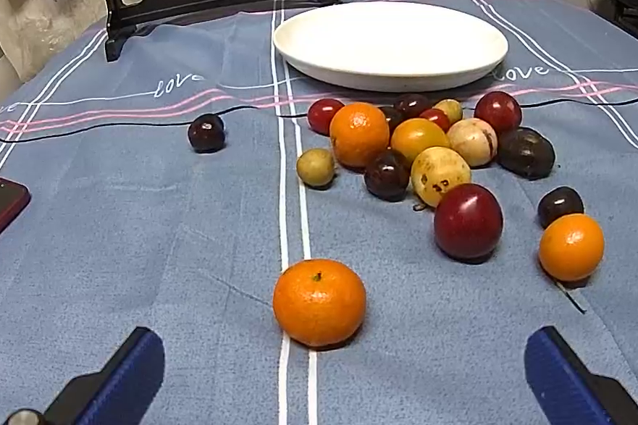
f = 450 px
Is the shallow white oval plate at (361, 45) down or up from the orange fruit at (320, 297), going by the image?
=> up
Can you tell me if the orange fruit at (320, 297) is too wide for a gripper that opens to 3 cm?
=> yes
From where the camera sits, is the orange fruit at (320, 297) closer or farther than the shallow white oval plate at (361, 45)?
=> closer
